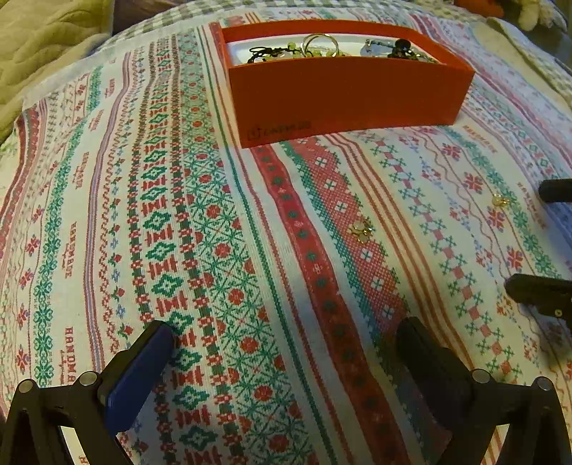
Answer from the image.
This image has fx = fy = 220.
[request] At which pixel can you see the patterned knitted-look cloth, and how far away, in inches?
[reply] x=200, y=250, 4.4 inches
[request] Find a red box and give the pixel.
[reply] x=343, y=96
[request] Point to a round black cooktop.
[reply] This image doesn't seem to have a round black cooktop in it.
[request] need distance the spot at x=328, y=426 to the spot at x=242, y=217
[reply] 3.9 inches
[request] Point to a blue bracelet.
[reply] I can't answer that: there isn't a blue bracelet in the photo.
[request] How much distance lies between the spot at x=266, y=336 and the spot at x=195, y=334, point to point?
[reply] 1.2 inches
